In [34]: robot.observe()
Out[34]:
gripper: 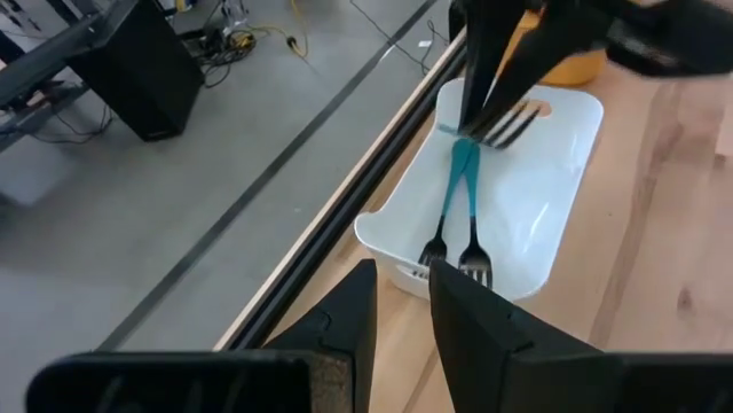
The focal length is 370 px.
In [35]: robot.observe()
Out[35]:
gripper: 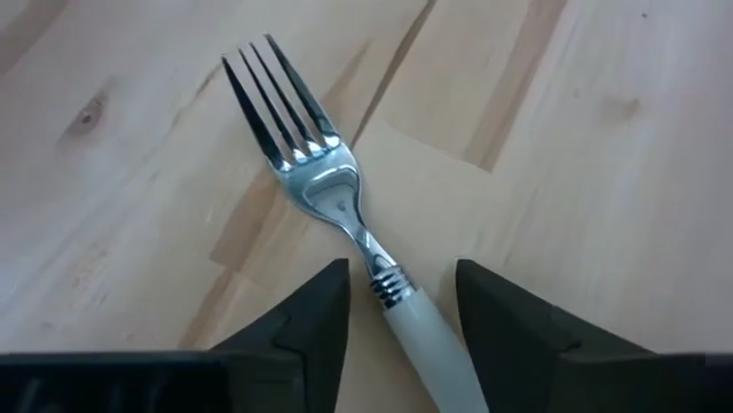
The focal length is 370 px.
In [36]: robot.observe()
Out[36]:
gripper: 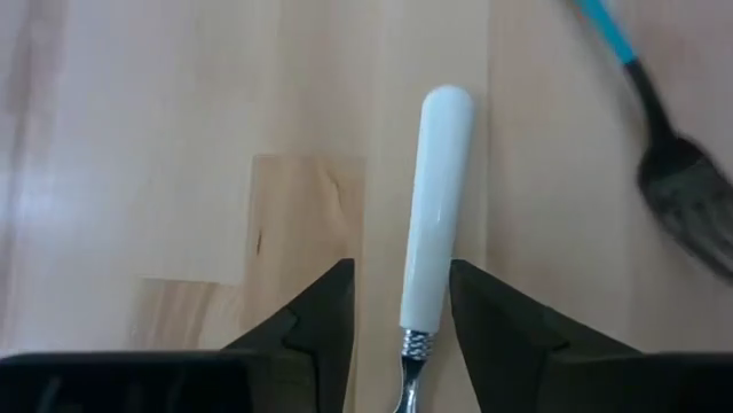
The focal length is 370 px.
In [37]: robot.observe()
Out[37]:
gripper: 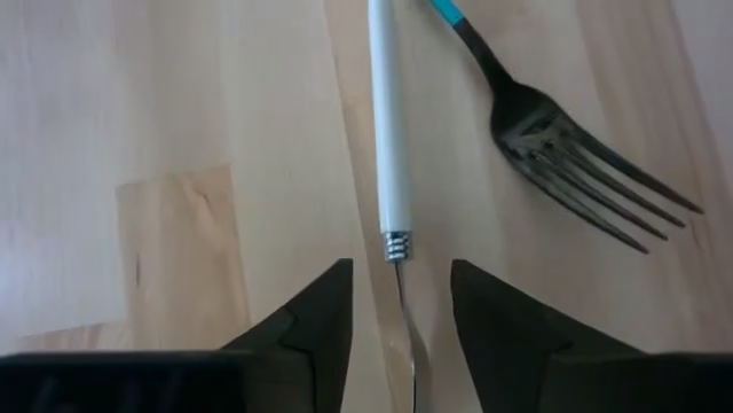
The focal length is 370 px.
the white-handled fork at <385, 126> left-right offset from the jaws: Left by 0.005 m
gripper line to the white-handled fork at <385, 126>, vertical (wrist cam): Up by 0.039 m
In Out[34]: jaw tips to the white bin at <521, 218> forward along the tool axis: 0.215 m
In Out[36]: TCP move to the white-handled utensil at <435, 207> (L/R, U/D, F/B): Right by 0.013 m, up by 0.012 m and forward by 0.026 m
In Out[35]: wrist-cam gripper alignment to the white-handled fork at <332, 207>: Left by 0.021 m and up by 0.020 m
